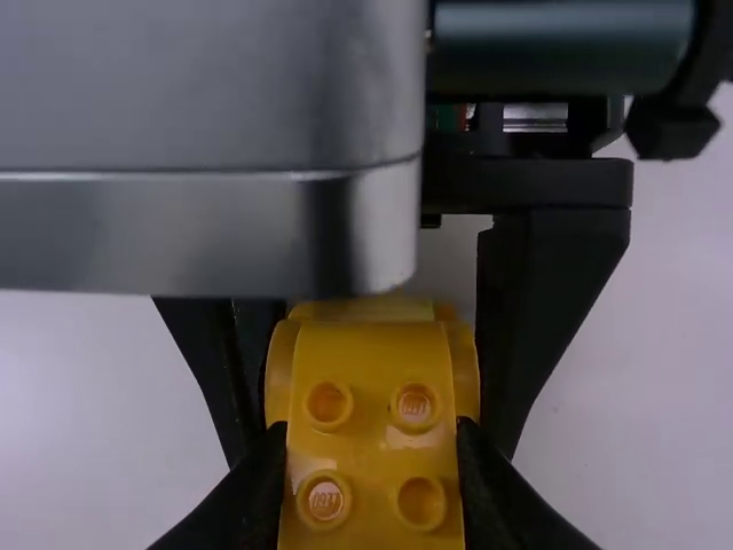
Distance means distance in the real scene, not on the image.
**Question:** How far does pixel 561,421 sit from pixel 440,149? Roughly is fine.
**Answer:** 4 inches

**Question:** How far does pixel 77,521 sit from pixel 556,277? Roughly is fine.
**Answer:** 6 inches

**Question:** How far does pixel 636,369 sit from pixel 684,469? Roughly is fine.
**Answer:** 1 inch

**Question:** In this picture, how far from the camera is pixel 440,149? Roughly is fine.
**Answer:** 3 inches

